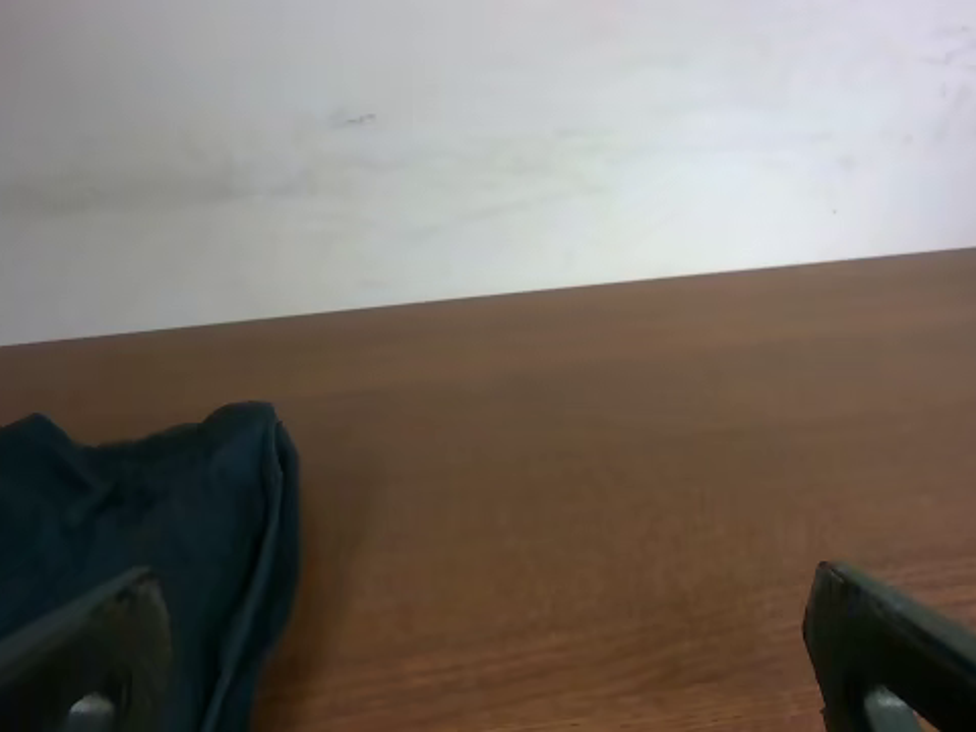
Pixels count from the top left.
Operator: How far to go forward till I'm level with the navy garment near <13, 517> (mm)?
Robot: 192
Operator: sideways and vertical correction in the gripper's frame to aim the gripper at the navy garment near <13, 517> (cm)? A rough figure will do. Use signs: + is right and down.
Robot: [-24, 14]
